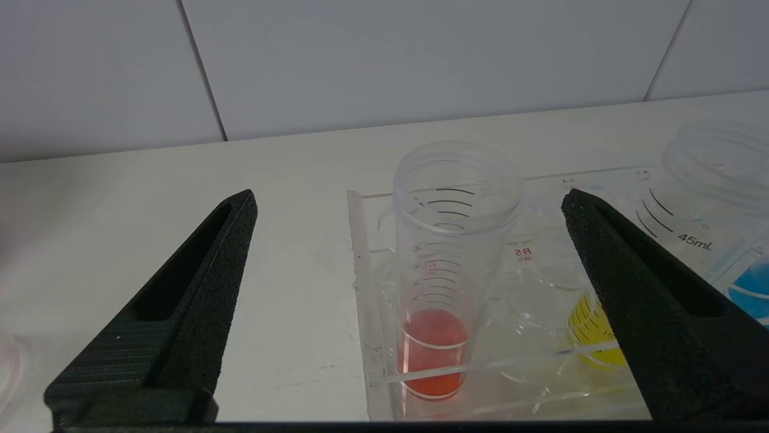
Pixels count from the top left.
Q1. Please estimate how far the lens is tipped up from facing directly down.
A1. About 46°.

